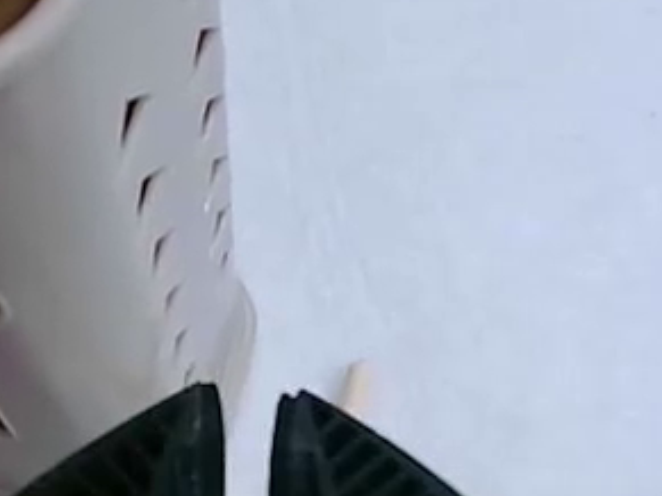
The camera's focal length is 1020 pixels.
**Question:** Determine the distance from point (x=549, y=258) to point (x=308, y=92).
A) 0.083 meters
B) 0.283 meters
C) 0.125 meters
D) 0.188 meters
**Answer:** A)

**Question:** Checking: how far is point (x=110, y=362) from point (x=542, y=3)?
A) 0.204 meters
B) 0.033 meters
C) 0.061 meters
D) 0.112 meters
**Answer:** A)

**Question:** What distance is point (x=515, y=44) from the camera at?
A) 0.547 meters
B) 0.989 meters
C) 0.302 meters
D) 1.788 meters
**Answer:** C)

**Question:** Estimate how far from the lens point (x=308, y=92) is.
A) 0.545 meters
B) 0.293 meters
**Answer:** B)

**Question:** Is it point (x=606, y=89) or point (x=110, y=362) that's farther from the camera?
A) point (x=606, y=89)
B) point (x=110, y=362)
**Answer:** A)

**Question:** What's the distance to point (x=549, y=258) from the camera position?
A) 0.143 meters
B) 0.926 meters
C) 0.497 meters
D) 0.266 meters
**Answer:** D)

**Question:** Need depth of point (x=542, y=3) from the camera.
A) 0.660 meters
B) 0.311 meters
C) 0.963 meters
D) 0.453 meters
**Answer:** B)

